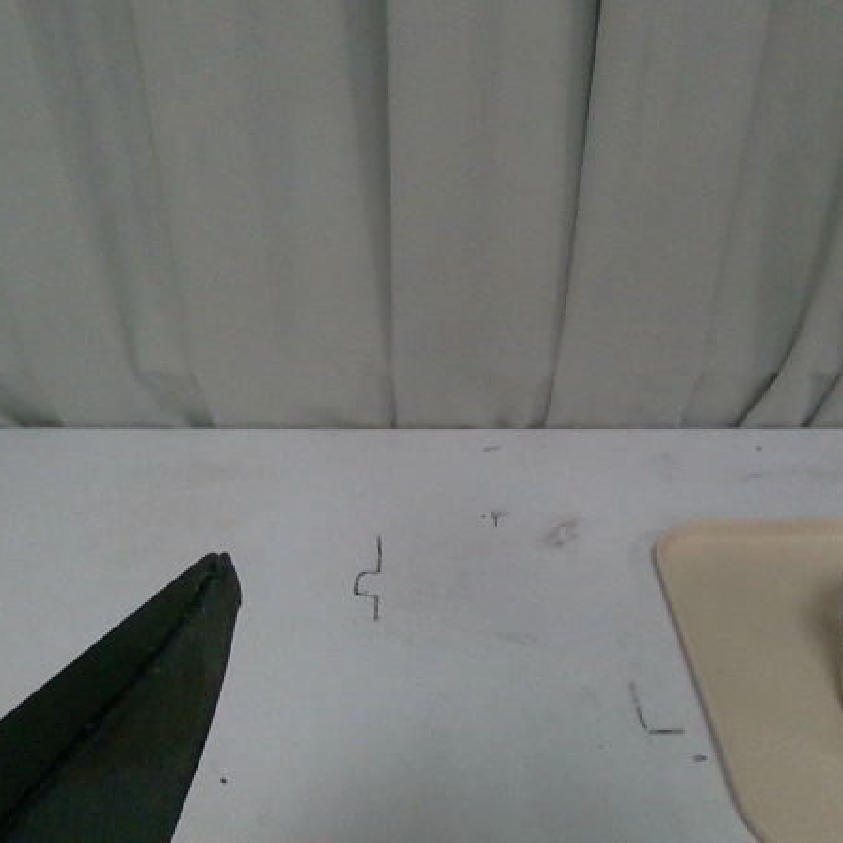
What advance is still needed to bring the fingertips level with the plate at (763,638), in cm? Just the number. 22
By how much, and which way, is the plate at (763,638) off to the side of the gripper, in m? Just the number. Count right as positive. 0.16
